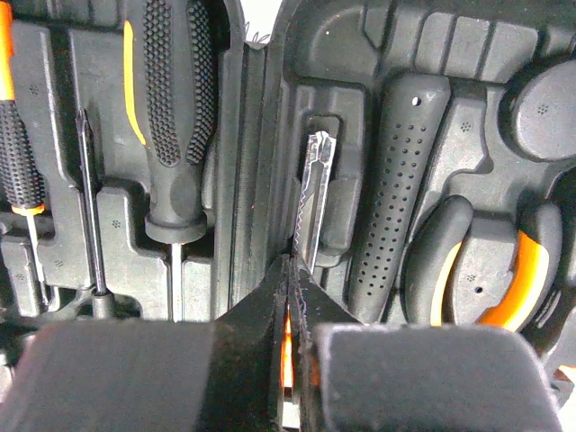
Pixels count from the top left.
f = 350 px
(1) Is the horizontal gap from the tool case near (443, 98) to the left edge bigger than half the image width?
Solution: Yes
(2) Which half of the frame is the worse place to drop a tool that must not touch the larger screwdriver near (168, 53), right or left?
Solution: Left
